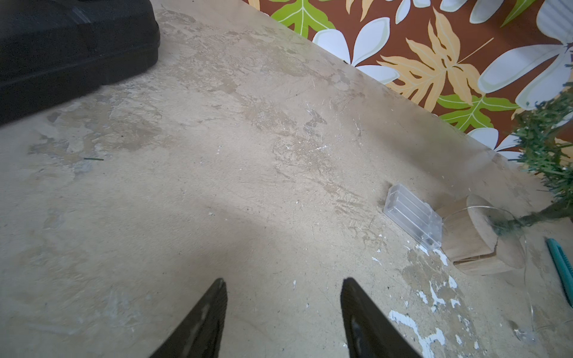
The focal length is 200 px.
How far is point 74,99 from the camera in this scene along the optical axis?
0.615ft

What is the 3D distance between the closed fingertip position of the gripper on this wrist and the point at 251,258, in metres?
0.090

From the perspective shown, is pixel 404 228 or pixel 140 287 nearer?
pixel 140 287

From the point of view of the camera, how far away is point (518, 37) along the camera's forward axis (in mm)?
408

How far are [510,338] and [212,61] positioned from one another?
51.7cm

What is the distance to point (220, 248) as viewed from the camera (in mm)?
172

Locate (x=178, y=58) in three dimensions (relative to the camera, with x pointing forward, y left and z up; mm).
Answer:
(269, 144, 148)

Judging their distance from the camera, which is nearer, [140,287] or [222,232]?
[140,287]

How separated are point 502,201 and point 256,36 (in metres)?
0.602

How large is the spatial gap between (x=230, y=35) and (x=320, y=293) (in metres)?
0.389

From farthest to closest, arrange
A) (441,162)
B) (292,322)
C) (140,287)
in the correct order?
(441,162) > (292,322) > (140,287)

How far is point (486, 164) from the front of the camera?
500mm

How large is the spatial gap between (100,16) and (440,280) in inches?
17.00

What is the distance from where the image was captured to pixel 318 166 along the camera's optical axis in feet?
0.882

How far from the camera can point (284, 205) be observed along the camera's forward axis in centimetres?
21.8

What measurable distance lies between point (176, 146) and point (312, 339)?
207 mm

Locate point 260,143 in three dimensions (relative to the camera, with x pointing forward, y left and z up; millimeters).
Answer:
(249, 30, 39)

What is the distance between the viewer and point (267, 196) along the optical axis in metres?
0.215

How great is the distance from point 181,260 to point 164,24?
0.316 m

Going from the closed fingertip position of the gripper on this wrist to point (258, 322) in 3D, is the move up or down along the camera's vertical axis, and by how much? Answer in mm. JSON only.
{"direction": "down", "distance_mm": 56}

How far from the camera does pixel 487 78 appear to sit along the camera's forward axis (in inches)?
18.51

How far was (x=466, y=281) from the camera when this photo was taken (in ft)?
0.872

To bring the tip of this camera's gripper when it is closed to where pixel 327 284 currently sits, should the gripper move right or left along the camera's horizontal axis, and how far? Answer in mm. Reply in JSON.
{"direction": "right", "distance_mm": 40}

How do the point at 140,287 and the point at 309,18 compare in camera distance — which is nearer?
the point at 140,287

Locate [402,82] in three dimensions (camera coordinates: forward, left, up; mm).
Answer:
(511, -297, 226)

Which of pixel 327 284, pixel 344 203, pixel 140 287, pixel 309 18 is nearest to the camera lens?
pixel 140 287

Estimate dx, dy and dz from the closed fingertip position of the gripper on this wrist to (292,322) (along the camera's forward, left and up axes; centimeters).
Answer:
(7.0, -0.6, -6.2)
